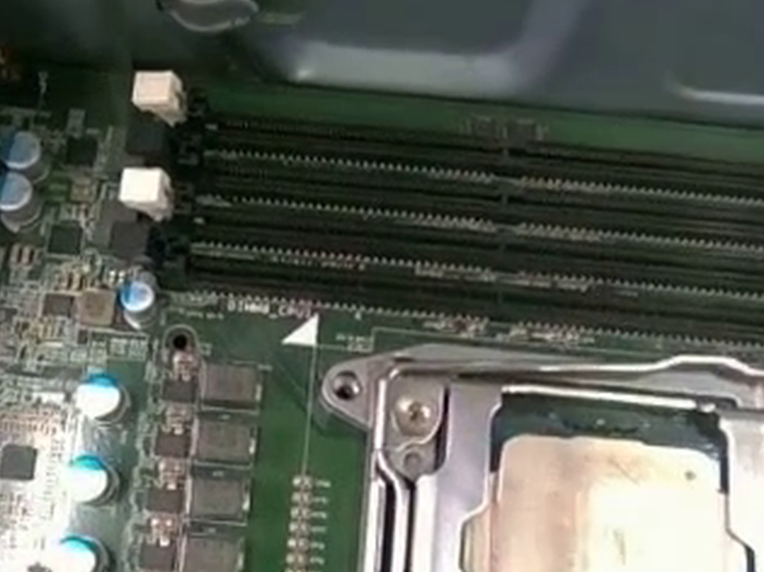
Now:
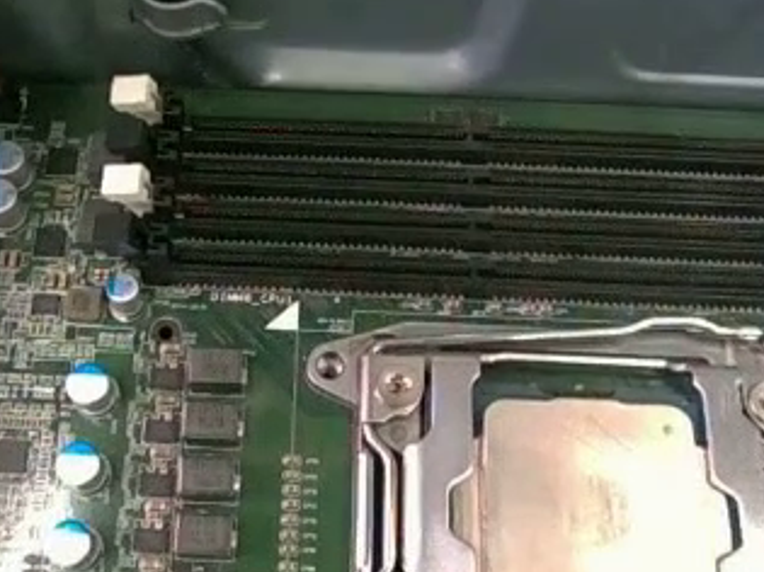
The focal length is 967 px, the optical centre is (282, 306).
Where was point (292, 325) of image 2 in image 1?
[310, 340]
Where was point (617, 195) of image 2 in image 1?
[655, 220]
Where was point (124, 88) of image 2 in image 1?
[148, 85]
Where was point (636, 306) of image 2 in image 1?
[666, 339]
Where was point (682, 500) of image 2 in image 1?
[699, 548]
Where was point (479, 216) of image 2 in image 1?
[509, 236]
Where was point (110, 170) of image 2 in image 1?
[129, 175]
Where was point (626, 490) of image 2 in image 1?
[642, 535]
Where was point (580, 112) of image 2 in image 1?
[623, 127]
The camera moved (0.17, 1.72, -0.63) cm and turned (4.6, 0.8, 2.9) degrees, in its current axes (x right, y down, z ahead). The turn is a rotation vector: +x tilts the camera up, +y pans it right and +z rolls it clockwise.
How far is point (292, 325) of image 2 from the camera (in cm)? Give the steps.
Match in image 1: (310, 340)
Lens distortion: small
Without the rotation = (310, 340) rotated by (-4.6, -0.8, -2.9) degrees = (300, 417)
Parallax in y = 417 - 325 = 92 px
Pixels from centre = 417 - 306 = 111 px
Depth = (focal length × move down - pixels from centre × move ahead) / parallax = (967 × 1.72 - 111 × (-0.63)) / 92 = (1663.24 - (-69.93)) / 92 = 1733.17 / 92 = 18.8 cm
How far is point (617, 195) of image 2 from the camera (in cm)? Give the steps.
Match in image 1: (655, 220)
Lens distortion: small
Without the rotation = (655, 220) rotated by (-4.6, -0.8, -2.9) degrees = (635, 280)
Parallax in y = 280 - 195 = 85 px
Pixels from centre = 280 - 306 = -26 px
Depth = (focal length × move down - pixels from centre × move ahead) / parallax = (967 × 1.72 - (-26) × (-0.63)) / 85 = (1663.24 - 16.38) / 85 = 1646.86 / 85 = 19.4 cm
